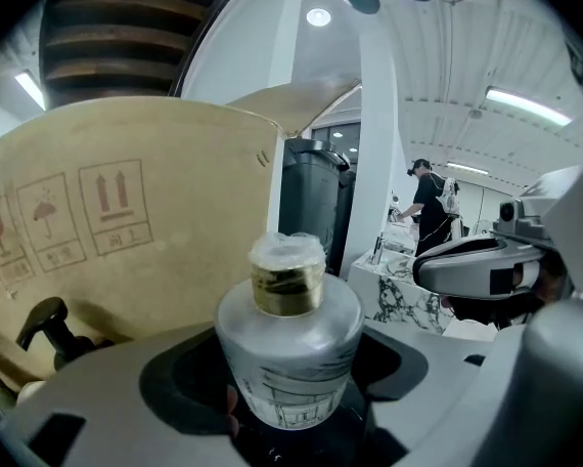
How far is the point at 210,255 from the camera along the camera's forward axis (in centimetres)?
16.0

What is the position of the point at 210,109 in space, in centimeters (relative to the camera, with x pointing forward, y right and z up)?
(10.5, -6.9, 10.8)

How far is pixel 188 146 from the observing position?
10.7cm

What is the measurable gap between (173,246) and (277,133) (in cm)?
16.4

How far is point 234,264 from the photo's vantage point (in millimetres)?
192

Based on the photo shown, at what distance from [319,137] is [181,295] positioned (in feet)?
24.359

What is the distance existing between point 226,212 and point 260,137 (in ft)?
0.287

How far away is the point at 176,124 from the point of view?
9.2 centimetres

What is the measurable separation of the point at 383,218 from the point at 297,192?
2.203ft

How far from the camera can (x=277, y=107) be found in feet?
0.789

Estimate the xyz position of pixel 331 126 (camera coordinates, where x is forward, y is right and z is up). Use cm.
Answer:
(569.8, 166.4, 450.4)

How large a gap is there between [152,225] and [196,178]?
5.6 cm

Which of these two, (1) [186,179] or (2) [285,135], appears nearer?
(1) [186,179]

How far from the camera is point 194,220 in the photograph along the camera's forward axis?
13.5 centimetres

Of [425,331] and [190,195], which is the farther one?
[425,331]

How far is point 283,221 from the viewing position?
0.757 meters

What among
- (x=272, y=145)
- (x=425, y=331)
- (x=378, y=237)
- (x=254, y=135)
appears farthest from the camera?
(x=378, y=237)

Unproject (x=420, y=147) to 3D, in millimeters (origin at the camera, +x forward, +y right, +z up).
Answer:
(3207, 3508, 2399)

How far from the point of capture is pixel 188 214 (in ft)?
0.421

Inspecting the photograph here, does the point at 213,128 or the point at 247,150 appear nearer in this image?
the point at 213,128

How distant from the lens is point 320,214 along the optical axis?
0.821 metres

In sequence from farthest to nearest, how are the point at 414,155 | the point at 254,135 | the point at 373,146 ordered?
the point at 414,155, the point at 373,146, the point at 254,135

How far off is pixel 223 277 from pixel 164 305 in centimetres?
7.8
